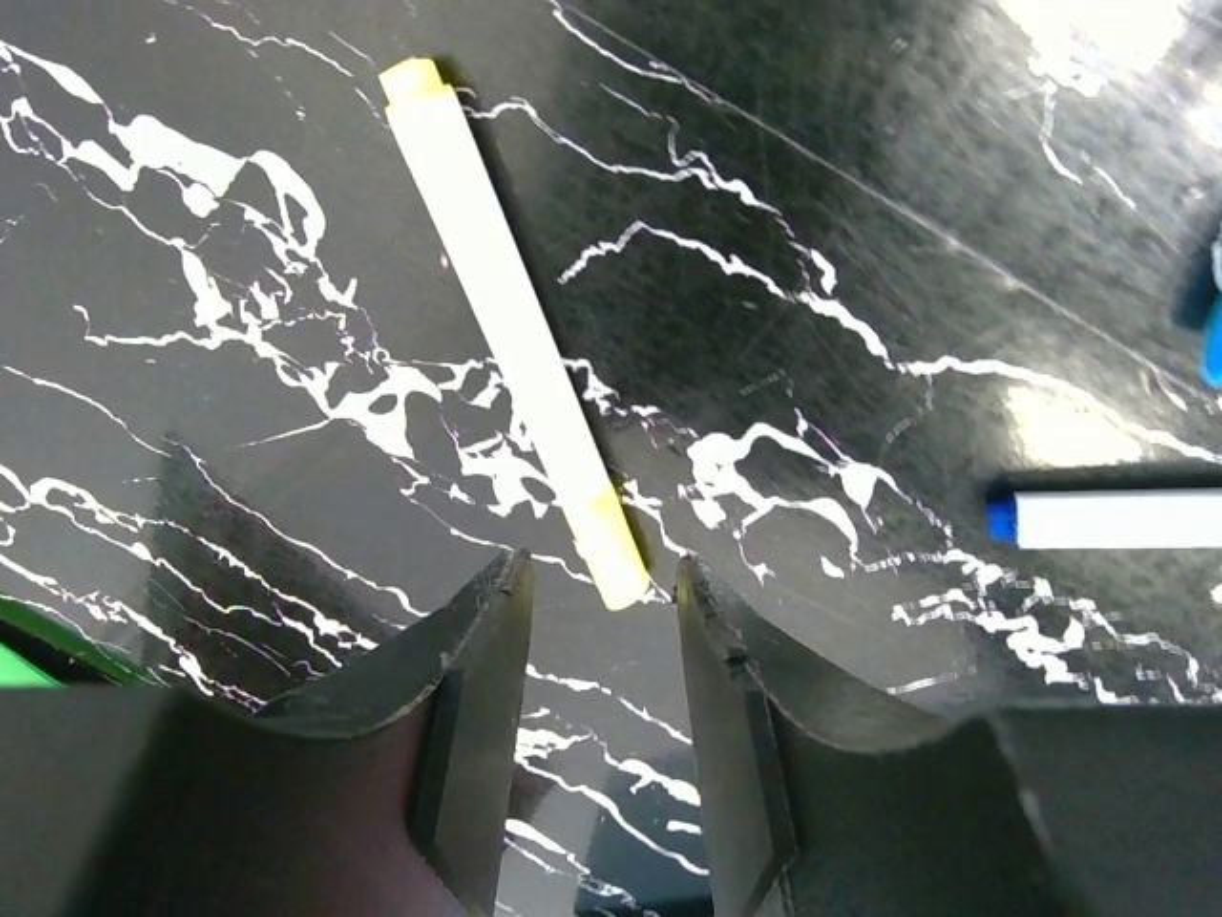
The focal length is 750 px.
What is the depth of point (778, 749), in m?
0.064
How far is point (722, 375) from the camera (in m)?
0.152
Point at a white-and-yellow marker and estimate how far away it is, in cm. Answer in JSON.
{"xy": [426, 115], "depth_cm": 13.3}
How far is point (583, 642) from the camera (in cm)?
20.8
